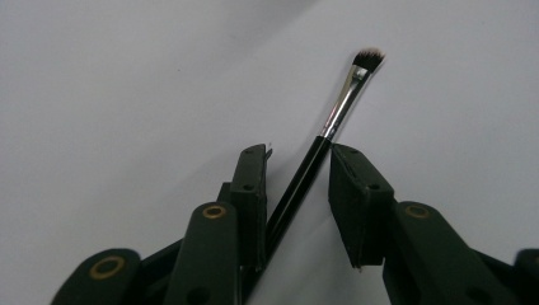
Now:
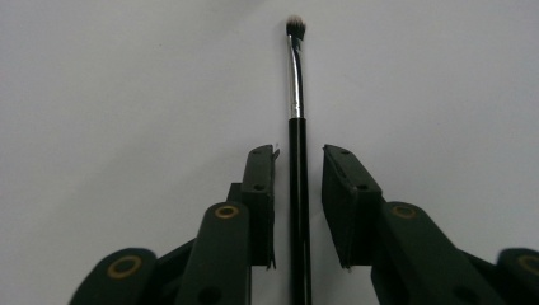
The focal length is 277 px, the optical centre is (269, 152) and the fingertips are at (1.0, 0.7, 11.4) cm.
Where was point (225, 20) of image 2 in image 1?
[244, 46]
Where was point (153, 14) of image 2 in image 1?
[170, 36]
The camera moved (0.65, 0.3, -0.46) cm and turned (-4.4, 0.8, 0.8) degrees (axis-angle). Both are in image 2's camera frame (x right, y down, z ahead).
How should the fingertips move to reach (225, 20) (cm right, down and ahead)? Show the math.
Match in image 1: (244, 46)
Lens distortion: small
Corrected for the turn = (244, 46) rotated by (4.4, -0.8, -0.8) degrees = (238, 21)
Shift in x = 238 - 225 = 13 px
Pixels from centre = 238 - 269 = -31 px
Depth = (focal length × move right - pixels from centre × move ahead) / shift = (277 × 0.65 - (-31) × (-0.46)) / 13 = (180.05 - 14.26) / 13 = 165.79 / 13 = 12.8 cm
Right of the camera = (x - centre x) × depth / focal length = (225 - 269) × 12.8 / 277 = -2.0 cm
Down from the camera = (y - centre y) × depth / focal length = (20 - 152) × 12.8 / 277 = -6.1 cm
Offset = (right, down, depth) - fingertips = (-2.0, -6.1, 12.8) - (1.0, 0.7, 11.4) = (-3.0, -6.8, 1.4) cm
Between the fingers? no
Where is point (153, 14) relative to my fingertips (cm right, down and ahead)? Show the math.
Match in image 1: (170, 36)
Lens distortion: small
Corrected for the turn = (170, 36) rotated by (4.4, -0.8, -0.8) degrees = (160, 11)
Shift in x = 160 - 153 = 7 px, too small to triangulate
Depth ≈ 13.9 cm
Right of the camera = (x - centre x) × depth / focal length = (153 - 269) × 13.9 / 277 = -5.8 cm
Down from the camera = (y - centre y) × depth / focal length = (14 - 152) × 13.9 / 277 = -6.9 cm
Offset = (right, down, depth) - fingertips = (-5.8, -6.9, 13.9) - (1.0, 0.7, 11.4) = (-6.8, -7.6, 2.5) cm
Between the fingers? no
